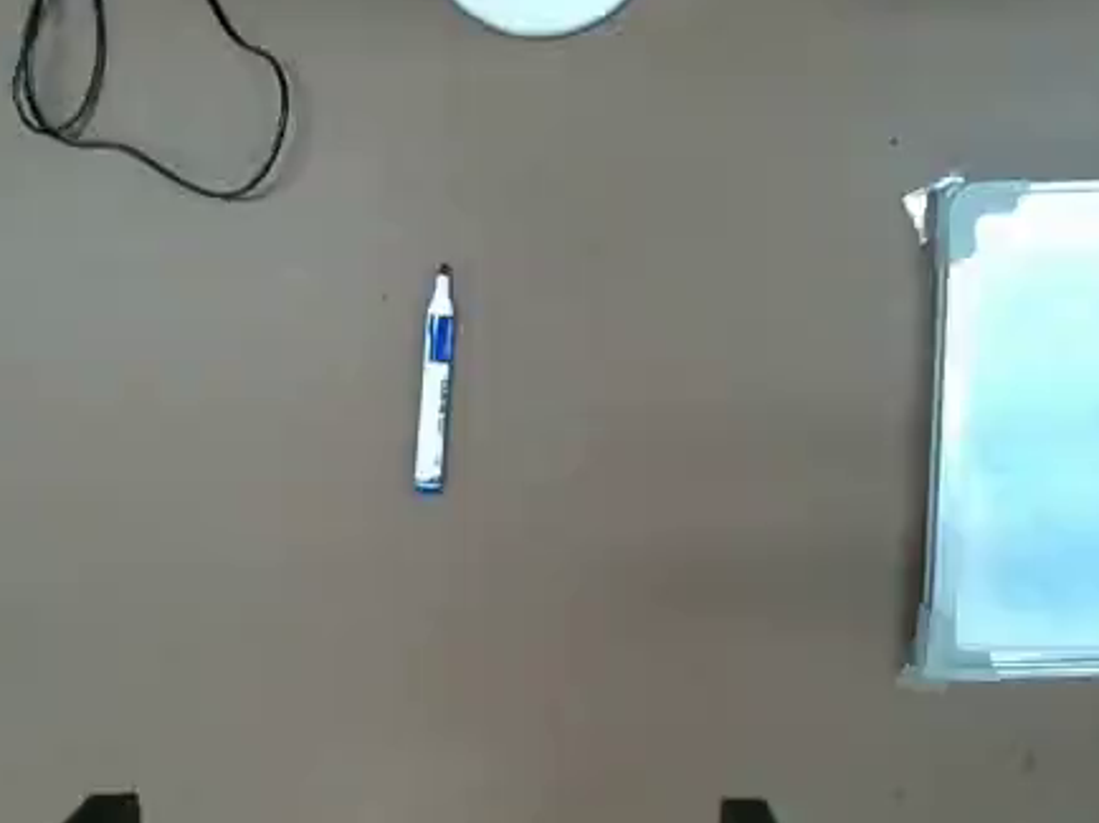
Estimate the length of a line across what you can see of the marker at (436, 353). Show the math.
True size ≈ 13.5 cm
Edge pixels: (427, 492), (443, 268)
Size in pixels = √((443 − 427)² + (492 − 268)²) = 225 px
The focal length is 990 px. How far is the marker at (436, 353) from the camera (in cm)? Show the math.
Distance from the camera = focal length × true size / size in pixels = 990 × 13.5 / 225 = 59.4 cm
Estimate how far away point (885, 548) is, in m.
0.603
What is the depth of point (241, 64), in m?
0.571
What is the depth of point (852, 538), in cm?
60.3
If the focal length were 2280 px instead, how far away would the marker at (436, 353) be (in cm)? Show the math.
Distance from the camera = focal length × true size / size in pixels = 2280 × 13.5 / 225 = 136.8 cm
